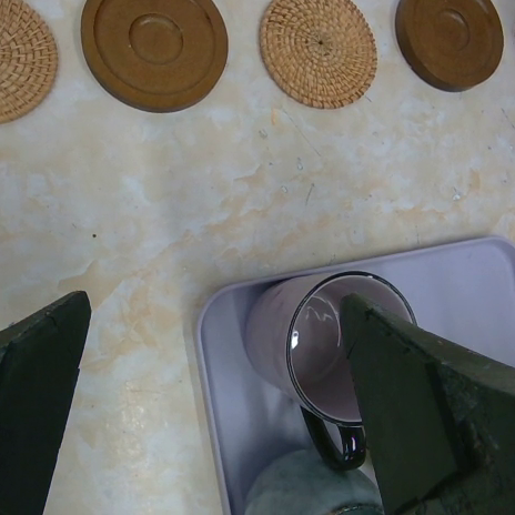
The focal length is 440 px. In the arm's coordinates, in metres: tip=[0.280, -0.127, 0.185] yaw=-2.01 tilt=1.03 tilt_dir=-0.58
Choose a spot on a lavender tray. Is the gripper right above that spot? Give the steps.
Lavender tray: pixel (466, 290)
Where the gripper would land: (162, 309)
Gap right in the image: about 0.266 m
Gap up in the image: about 0.018 m
Image right, in the arm's axes = (cos(yaw), sin(yaw)) = (cos(-2.01), sin(-2.01)) = (-0.425, -0.905)
Image up, in the arm's axes = (-sin(yaw), cos(yaw)) = (0.905, -0.425)
Move = gap right * image right + gap up * image up = 0.266 * (-0.425, -0.905) + 0.018 * (0.905, -0.425) = (-0.097, -0.248) m
Target = tip + move = (0.280, -0.127) + (-0.097, -0.248) = (0.183, -0.375) m
Distance to move = sqrt((-0.097)^2 + (-0.248)^2) = 0.266 m
Lined up (within 0.02 m)? 0.266 >= 0.02, so no
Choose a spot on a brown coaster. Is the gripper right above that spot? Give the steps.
Brown coaster: pixel (153, 37)
Where the gripper would land: (162, 309)
Gap right in the image: about -0.013 m
Gap up in the image: about 0.200 m
Image right, in the arm's axes = (cos(yaw), sin(yaw)) = (cos(-2.01), sin(-2.01)) = (-0.425, -0.905)
Image up, in the arm's axes = (-sin(yaw), cos(yaw)) = (0.905, -0.425)
Move = gap right * image right + gap up * image up = -0.013 * (-0.425, -0.905) + 0.200 * (0.905, -0.425) = (0.187, -0.073) m
Target = tip + move = (0.280, -0.127) + (0.187, -0.073) = (0.467, -0.200) m
Distance to move = sqrt(0.187^2 + (-0.073)^2) = 0.201 m
Lined up (within 0.02 m)? 0.201 >= 0.02, so no
